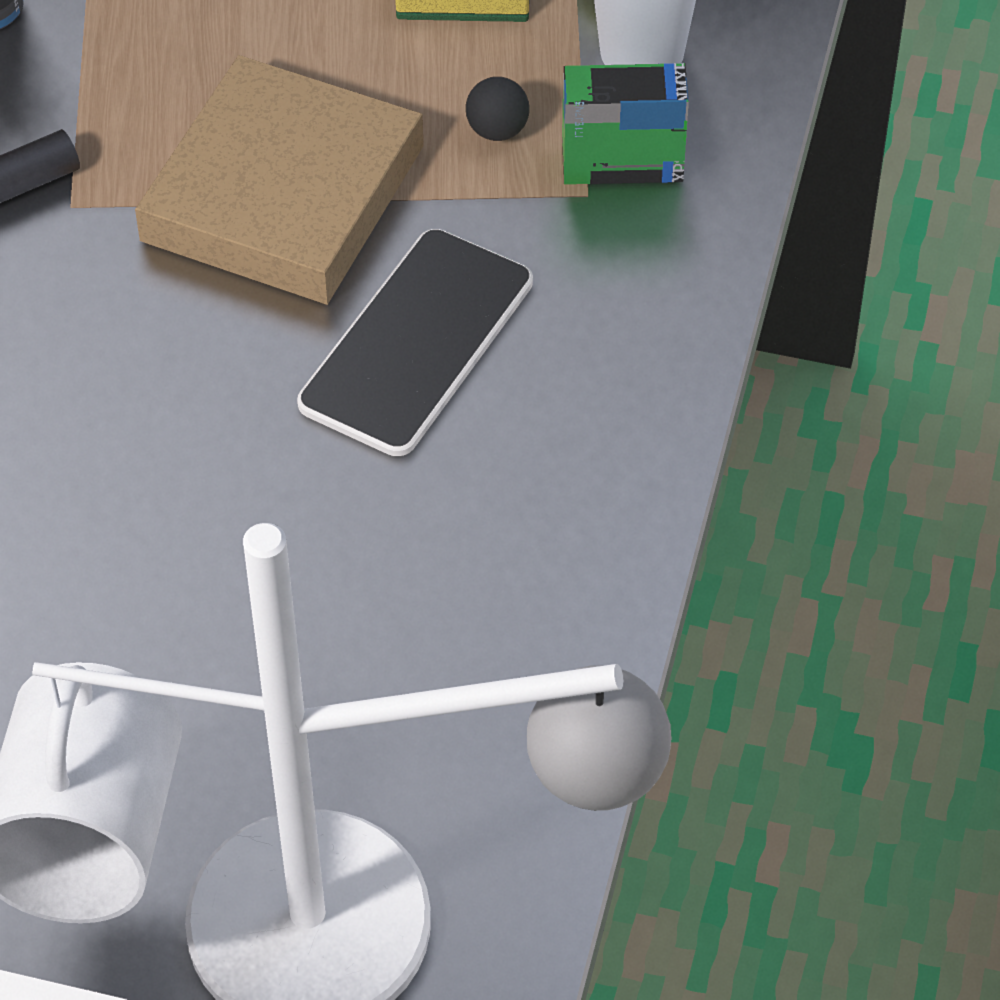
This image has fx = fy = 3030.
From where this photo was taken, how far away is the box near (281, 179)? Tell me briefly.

Maybe 1.83 metres.

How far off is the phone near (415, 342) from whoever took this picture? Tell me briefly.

About 1.79 metres.

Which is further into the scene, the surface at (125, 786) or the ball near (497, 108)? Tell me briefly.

The ball near (497, 108) sits farther back.

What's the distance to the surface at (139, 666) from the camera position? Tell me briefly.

About 1.67 metres from the camera.

